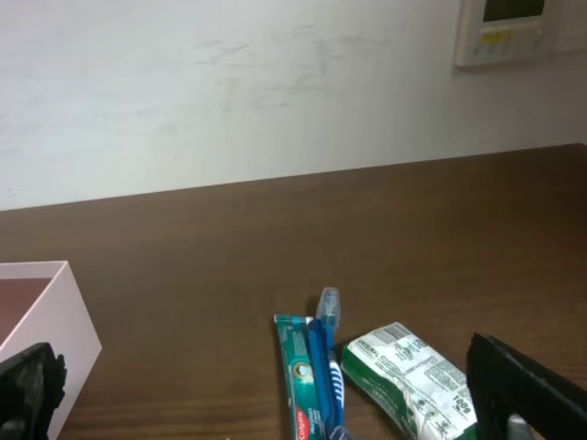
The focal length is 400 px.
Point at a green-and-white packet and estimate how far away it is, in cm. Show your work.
Position in the image: (399, 370)
Endpoints: (389, 413), (444, 358)
Span in pixels = √((444 - 389)² + (413 - 358)²) = 78 px
Physical span ≈ 5.1 cm
Depth = focal length · physical span / span in pixels = 400 · 5.1 / 78 = 26.2 cm
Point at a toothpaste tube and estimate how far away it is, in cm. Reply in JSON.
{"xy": [292, 324], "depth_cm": 32.8}
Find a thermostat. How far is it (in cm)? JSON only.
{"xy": [508, 32], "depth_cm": 53.7}
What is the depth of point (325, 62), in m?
0.551
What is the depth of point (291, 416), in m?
0.250
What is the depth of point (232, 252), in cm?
45.7
